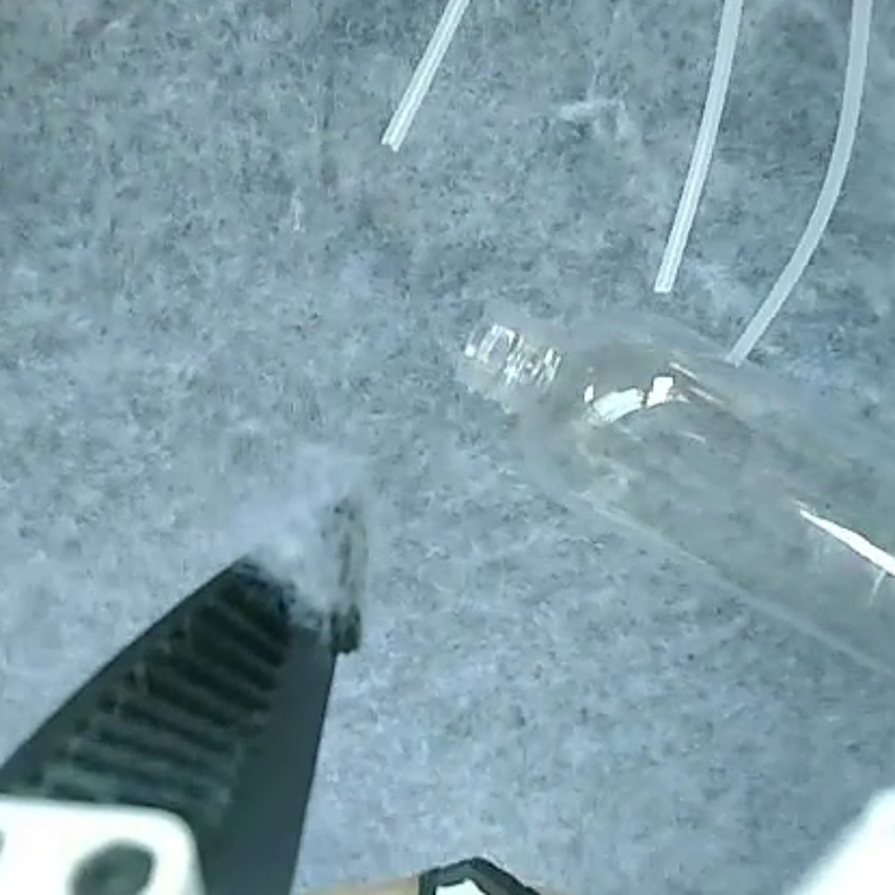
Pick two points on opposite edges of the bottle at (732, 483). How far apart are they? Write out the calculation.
Real size ≈ 4.4 cm
Edges: (692, 559), (786, 384)
Size in pixels = sqrt((786 - 692)^2 + (559 - 384)^2) = 199 px
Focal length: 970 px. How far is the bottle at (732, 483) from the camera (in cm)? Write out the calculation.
Depth = focal length * real size / size in pixels = 970 * 4.4 / 199 = 21.4 cm
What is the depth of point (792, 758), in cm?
23.5
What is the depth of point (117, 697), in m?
0.093
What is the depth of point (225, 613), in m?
0.107
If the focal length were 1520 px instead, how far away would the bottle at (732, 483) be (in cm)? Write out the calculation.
Depth = focal length * real size / size in pixels = 1520 * 4.4 / 199 = 33.6 cm
